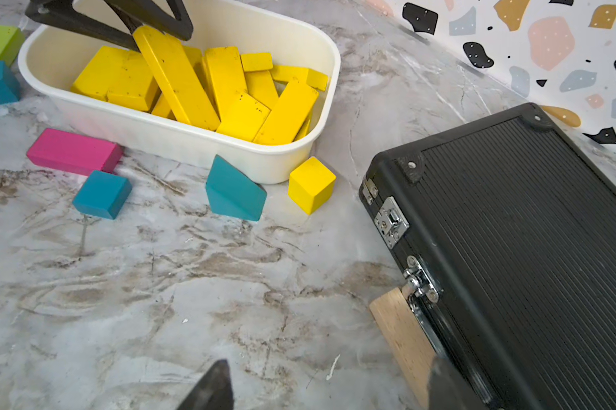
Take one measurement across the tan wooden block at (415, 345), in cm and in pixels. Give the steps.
Real size ≈ 2.7 cm
Opposite edges: (394, 356), (427, 339)
Size in the image = √((427 - 394)² + (356 - 339)²) = 37 px
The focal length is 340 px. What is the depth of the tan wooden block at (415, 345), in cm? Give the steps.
Distance = focal length · real size / size in the image = 340 · 2.7 / 37 = 24.8 cm
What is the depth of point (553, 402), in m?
0.198
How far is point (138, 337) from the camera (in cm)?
23.0
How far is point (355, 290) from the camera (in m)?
0.274
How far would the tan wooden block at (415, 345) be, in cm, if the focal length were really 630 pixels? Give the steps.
Distance = focal length · real size / size in the image = 630 · 2.7 / 37 = 46.0 cm
